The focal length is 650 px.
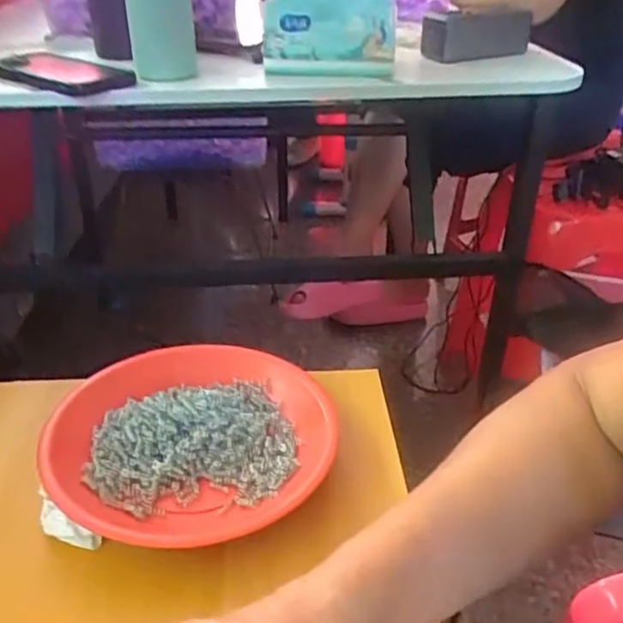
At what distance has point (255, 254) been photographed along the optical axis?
2.11 m

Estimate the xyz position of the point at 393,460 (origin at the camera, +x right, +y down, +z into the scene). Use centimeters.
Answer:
(6.0, 10.9, 48.0)

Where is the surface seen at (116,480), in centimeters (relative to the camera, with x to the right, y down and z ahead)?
(-12.8, 11.1, 42.8)

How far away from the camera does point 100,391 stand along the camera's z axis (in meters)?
0.49

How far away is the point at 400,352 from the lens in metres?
1.42

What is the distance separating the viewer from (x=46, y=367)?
1.43 meters

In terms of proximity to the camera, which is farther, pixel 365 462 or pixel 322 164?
pixel 322 164

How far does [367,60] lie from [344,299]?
0.69 metres

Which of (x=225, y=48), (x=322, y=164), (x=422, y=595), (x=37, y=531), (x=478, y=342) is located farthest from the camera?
(x=322, y=164)

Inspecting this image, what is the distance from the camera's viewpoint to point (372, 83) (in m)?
0.70

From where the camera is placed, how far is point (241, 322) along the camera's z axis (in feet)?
5.04

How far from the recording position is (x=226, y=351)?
1.745ft

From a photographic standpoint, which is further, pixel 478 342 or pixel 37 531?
pixel 478 342

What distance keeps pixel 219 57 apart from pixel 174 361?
1.454 ft

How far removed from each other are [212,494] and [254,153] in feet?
4.09

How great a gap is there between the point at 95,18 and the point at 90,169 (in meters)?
0.71

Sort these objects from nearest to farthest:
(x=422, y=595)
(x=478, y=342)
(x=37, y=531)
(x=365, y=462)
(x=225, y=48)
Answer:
(x=422, y=595)
(x=37, y=531)
(x=365, y=462)
(x=225, y=48)
(x=478, y=342)

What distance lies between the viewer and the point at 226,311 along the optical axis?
1.48 meters

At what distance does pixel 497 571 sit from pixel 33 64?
2.350 ft

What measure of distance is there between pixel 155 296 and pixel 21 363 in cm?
31.4

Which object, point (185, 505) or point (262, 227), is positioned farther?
point (262, 227)

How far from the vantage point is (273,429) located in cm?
46.9

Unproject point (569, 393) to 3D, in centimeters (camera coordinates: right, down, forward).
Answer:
(14.1, 4.5, 35.9)
